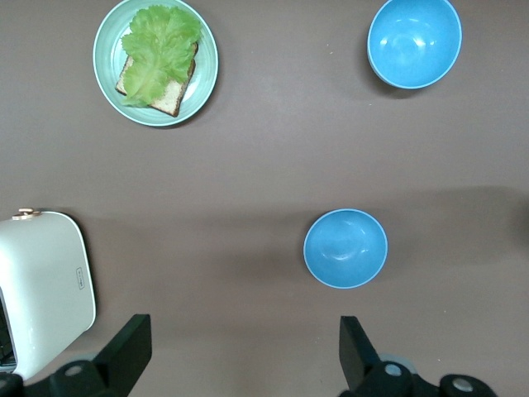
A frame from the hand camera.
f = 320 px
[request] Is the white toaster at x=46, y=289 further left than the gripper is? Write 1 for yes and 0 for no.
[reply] 1
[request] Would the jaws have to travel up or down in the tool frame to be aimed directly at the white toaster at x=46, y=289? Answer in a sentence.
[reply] It's down in the gripper's frame.
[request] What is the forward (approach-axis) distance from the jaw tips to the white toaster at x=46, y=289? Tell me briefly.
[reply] 11.7 inches.
